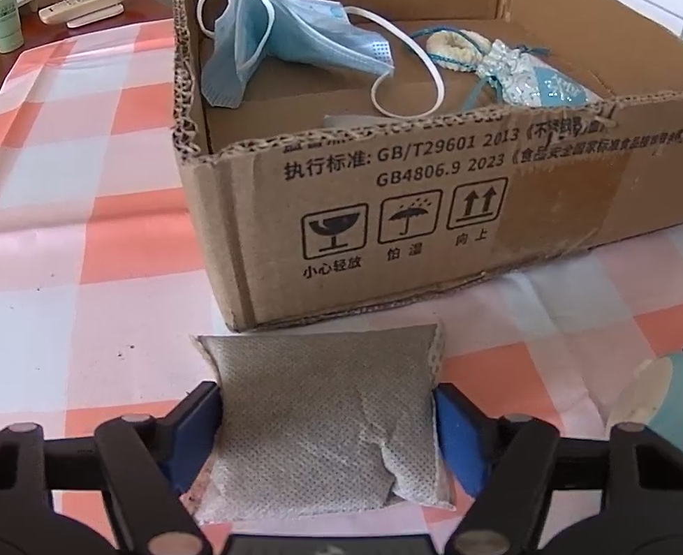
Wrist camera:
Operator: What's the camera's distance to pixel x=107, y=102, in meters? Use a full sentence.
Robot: Pixel x=107, y=102 appears at a camera distance of 0.29 meters.
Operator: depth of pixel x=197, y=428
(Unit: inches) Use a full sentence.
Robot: The distance between the lens and pixel x=197, y=428 is 5 inches.
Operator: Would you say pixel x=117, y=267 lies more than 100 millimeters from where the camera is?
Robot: yes
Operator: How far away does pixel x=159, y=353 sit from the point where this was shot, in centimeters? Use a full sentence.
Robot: The range from the camera to pixel x=159, y=353 is 18 centimeters.
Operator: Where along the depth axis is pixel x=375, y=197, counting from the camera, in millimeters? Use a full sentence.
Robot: Pixel x=375, y=197 appears at a camera distance of 151 millimeters.
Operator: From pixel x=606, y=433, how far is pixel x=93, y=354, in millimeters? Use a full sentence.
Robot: The Euclidean distance from pixel x=606, y=433 to pixel x=93, y=354 measures 182 millimeters.
